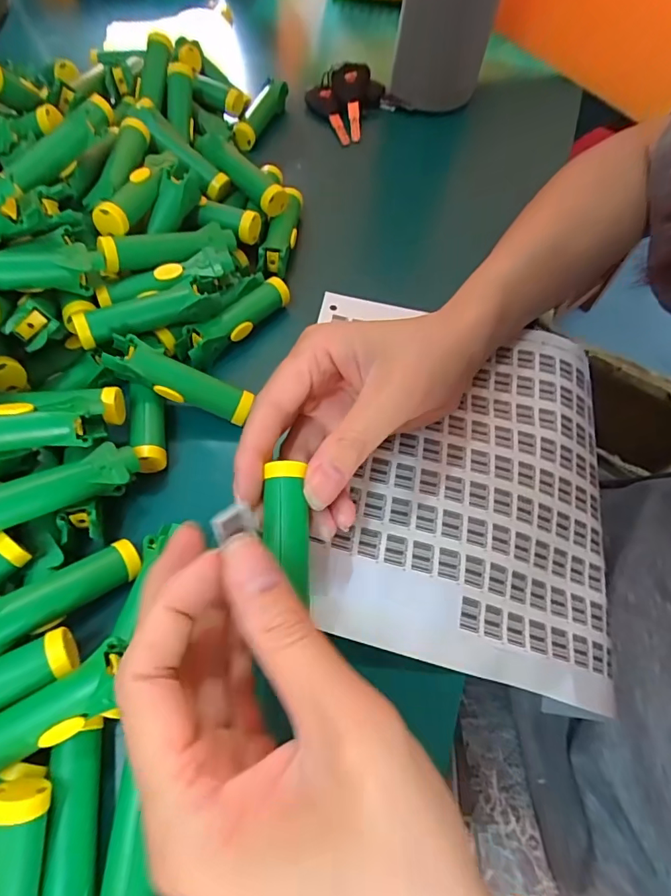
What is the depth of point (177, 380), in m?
0.25
